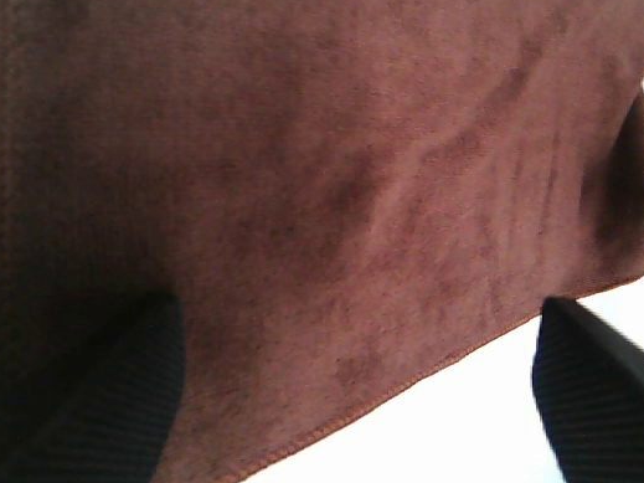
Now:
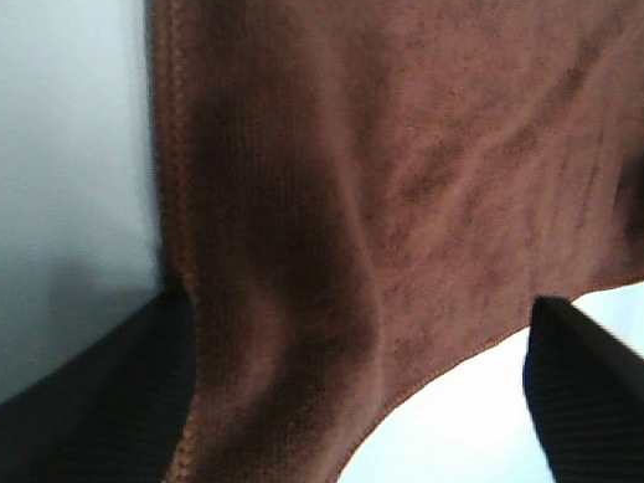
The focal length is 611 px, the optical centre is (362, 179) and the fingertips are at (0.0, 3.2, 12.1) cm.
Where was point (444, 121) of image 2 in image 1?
[371, 124]
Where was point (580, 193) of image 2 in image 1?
[539, 198]
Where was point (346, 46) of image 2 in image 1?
[243, 45]
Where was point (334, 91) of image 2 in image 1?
[229, 92]
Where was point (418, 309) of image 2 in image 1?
[361, 325]
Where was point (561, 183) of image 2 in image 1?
[516, 188]
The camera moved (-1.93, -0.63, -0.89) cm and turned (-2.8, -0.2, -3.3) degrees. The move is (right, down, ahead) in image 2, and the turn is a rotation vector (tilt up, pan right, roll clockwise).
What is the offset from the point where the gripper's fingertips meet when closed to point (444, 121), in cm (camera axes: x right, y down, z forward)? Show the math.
In image 1: (371, 124)
Lens distortion: small
Corrected for the turn = (371, 124) rotated by (2.8, 0.2, 3.3) degrees = (377, 94)
Shift in x = 377 − 444 = -67 px
Pixels from centre = 377 − 362 = 15 px
Depth = (focal length × move right − pixels from centre × move ahead) ÷ shift = (611 × (-1.93) − 15 × (-0.89)) ÷ (-67) = (-1179.23 − (-13.35)) ÷ (-67) = -1165.88 ÷ (-67) = 17.4 cm
Right of the camera = (x − centre x) × depth ÷ focal length = (444 − 362) × 17.4 ÷ 611 = 2.3 cm
Down from the camera = (y − centre y) × depth ÷ focal length = (121 − 179) × 17.4 ÷ 611 = -1.7 cm
From the fingertips = (right, down, depth) − fingertips = (2.3, -1.7, 17.4) − (0.0, 3.2, 12.1) = (2.3, -4.9, 5.3) cm
Is that point where the fingertips would close? no
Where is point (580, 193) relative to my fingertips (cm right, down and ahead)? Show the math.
In image 1: (539, 198)
Lens distortion: small
Corrected for the turn = (539, 198) rotated by (2.8, 0.2, 3.3) degrees = (541, 178)
Shift in x = 541 − 580 = -39 px
Pixels from centre = 541 − 362 = 179 px
Depth = (focal length × move right − pixels from centre × move ahead) ÷ shift = (611 × (-1.93) − 179 × (-0.89)) ÷ (-39) = (-1179.23 − (-159.31)) ÷ (-39) = -1019.92 ÷ (-39) = 26.2 cm
Right of the camera = (x − centre x) × depth ÷ focal length = (580 − 362) × 26.2 ÷ 611 = 9.3 cm
Down from the camera = (y − centre y) × depth ÷ focal length = (193 − 179) × 26.2 ÷ 611 = 0.6 cm
From the fingertips = (right, down, depth) − fingertips = (9.3, 0.6, 26.2) − (0.0, 3.2, 12.1) = (9.3, -2.6, 14.1) cm
Is that point where the fingertips would close? no
